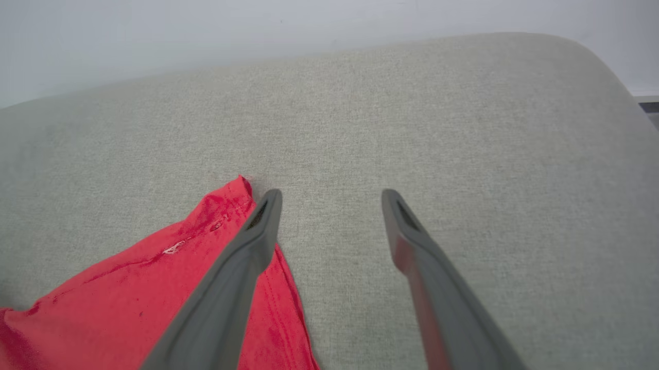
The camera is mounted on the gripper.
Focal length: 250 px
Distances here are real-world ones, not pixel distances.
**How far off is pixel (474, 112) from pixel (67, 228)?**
about 41.7cm

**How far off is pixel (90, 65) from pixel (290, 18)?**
about 48.6cm

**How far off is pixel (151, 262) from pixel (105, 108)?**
about 28.3cm

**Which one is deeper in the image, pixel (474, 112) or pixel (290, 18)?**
pixel (290, 18)

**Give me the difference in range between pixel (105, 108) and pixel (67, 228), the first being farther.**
about 10.7cm

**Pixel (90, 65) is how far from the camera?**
about 54.9cm

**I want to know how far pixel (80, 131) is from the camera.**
about 32.5cm

